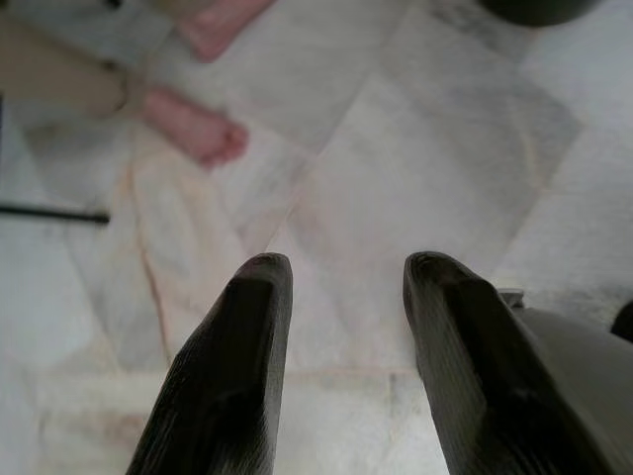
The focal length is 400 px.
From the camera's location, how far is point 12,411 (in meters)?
0.790

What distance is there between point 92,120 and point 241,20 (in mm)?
384

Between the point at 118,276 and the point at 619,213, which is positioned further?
the point at 118,276

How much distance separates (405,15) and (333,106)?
19.0 cm

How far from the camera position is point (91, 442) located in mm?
732

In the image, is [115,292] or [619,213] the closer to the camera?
[619,213]

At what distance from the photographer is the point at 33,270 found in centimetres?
80.6

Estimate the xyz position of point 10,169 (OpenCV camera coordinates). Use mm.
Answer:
(-662, -137, 857)

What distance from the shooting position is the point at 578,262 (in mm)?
578

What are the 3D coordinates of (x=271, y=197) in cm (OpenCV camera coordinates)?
(-8.0, -6.1, 67.3)

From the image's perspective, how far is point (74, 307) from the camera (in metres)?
0.765

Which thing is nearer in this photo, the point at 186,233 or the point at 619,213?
the point at 619,213

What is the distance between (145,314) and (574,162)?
2.435 feet

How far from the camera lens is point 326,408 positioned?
625mm

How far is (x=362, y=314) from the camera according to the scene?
24.65 inches

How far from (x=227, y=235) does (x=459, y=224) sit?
0.376m

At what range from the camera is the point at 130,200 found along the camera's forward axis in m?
0.756

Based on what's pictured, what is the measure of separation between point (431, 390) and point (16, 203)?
3.320ft

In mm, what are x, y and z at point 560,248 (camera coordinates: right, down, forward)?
(351, 22, 582)

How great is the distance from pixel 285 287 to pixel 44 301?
0.895 m

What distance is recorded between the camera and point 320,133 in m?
0.667
